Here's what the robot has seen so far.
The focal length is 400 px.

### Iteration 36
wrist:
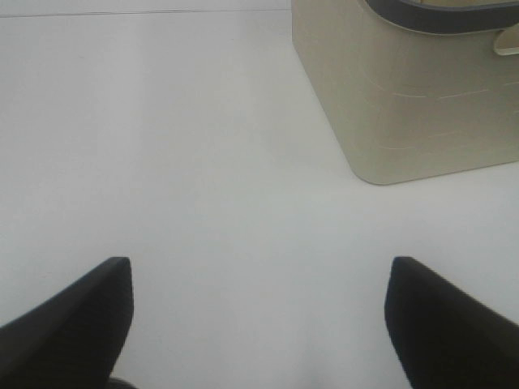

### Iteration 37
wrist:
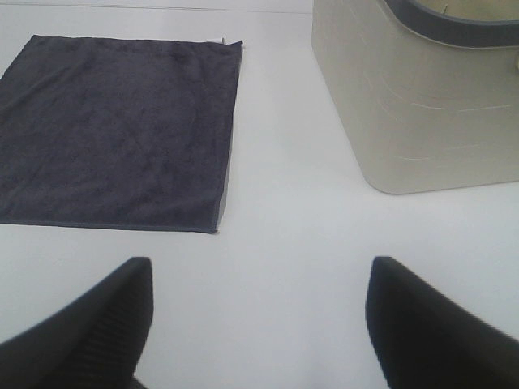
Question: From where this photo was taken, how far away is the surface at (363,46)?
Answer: Approx. 39.0 centimeters

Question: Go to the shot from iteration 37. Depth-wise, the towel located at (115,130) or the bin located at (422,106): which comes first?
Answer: The bin

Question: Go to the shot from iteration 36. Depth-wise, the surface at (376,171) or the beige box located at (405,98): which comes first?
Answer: The beige box located at (405,98)

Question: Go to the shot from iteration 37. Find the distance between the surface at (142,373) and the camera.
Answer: Approx. 33.2 centimeters

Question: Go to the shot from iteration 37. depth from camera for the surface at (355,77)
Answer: Approx. 42.6 centimeters

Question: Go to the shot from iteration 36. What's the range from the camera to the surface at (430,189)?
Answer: Approx. 44.4 centimeters

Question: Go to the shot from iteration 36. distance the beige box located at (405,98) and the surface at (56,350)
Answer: Approx. 32.4 centimeters

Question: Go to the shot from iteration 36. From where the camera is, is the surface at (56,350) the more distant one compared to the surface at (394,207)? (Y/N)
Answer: N

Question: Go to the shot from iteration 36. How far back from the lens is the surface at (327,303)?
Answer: Approx. 36.5 centimeters

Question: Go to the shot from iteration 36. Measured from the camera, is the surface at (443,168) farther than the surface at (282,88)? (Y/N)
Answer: N

